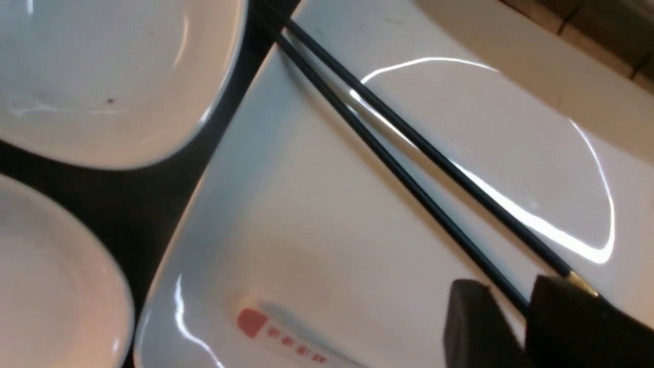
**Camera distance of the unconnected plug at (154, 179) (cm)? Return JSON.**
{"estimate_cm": null}

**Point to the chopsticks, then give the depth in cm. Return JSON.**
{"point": [430, 151], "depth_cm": 23.5}

